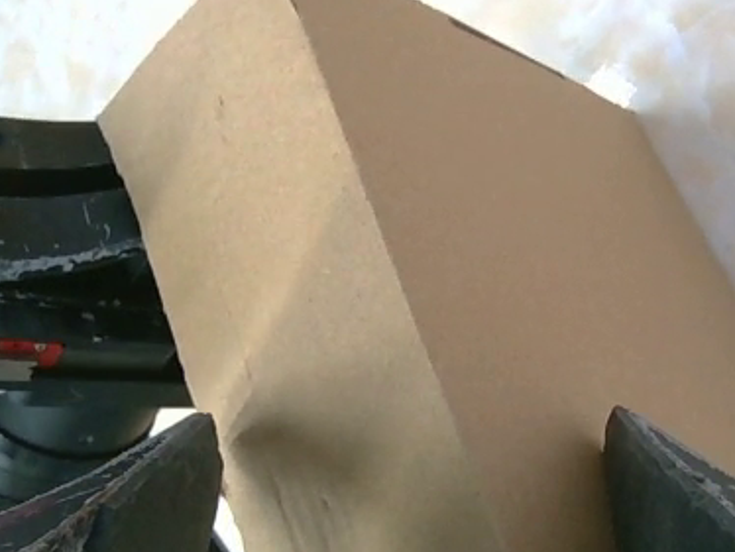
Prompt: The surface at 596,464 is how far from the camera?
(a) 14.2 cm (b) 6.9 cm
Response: a

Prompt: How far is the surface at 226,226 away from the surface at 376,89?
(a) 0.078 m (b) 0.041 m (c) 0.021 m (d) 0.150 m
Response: b

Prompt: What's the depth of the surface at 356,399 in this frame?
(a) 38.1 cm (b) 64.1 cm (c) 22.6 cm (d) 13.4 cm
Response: d

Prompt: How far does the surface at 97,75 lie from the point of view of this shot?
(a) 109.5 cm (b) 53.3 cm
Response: b

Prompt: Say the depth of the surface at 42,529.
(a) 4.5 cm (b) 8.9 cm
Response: b

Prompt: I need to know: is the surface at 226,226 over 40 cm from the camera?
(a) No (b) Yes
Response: a

